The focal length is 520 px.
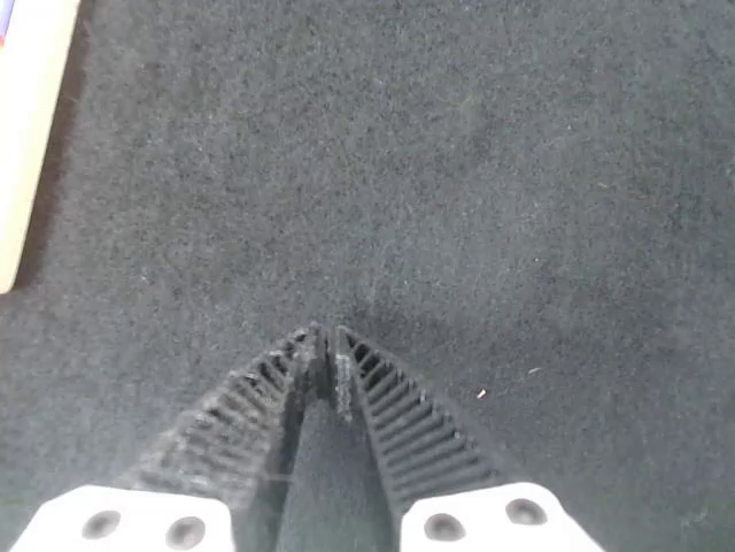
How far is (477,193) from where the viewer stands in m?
0.145

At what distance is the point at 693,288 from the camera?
0.147 m

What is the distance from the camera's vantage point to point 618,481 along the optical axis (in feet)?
0.463

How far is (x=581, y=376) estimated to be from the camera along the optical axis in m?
0.143

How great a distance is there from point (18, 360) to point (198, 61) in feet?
0.300

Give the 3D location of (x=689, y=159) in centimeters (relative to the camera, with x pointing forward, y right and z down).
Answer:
(15.0, 9.4, -3.1)

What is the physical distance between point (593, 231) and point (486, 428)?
0.062 metres

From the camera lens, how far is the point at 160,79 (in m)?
0.142

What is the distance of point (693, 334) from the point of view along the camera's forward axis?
5.74 inches

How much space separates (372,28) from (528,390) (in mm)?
109

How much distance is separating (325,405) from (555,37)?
122mm

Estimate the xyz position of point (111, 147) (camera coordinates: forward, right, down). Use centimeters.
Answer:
(14.0, -6.6, -3.2)

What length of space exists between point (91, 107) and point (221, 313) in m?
0.065

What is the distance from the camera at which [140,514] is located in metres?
0.071

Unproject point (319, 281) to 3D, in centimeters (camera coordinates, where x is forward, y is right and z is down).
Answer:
(14.0, -1.1, 0.3)

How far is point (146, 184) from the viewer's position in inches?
5.49

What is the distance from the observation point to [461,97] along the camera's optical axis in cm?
14.7
